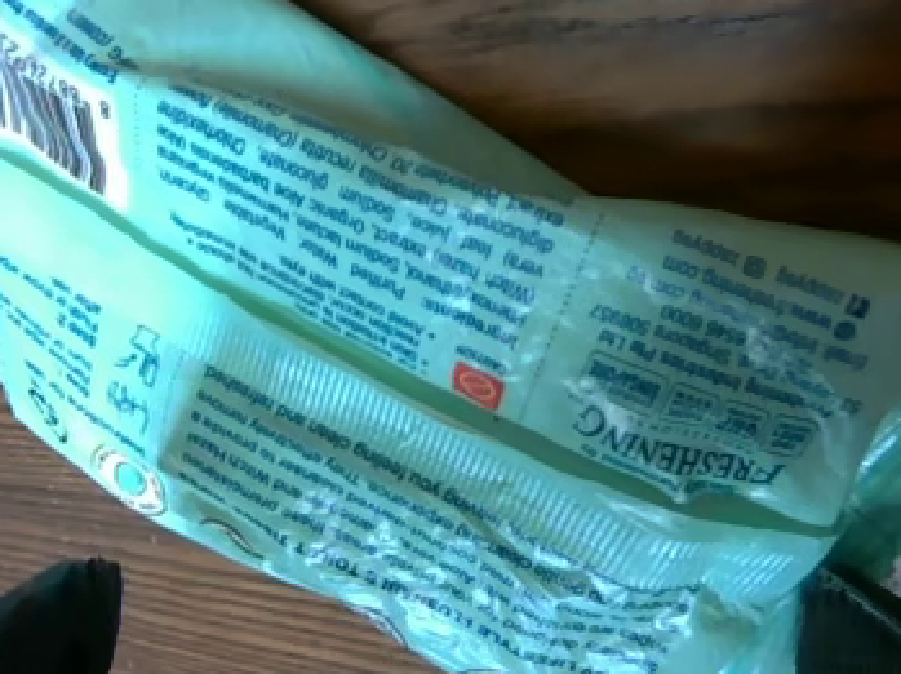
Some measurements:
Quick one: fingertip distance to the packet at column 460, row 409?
Approx. 25 millimetres.

